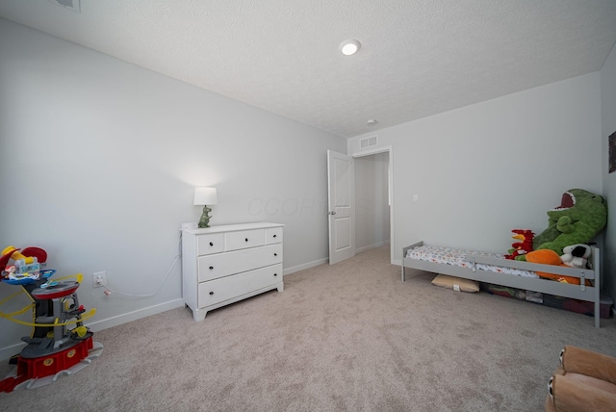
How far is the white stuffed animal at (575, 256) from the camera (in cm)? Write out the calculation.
Edge pixels: (560, 255), (590, 255)
Physical size ≈ 27.5 cm
Size in the image = 590 - 560 = 30 px
Focal length ≈ 210 px
Depth = focal length · physical size / size in the image = 210 · 27.5 / 30 = 192.5 cm
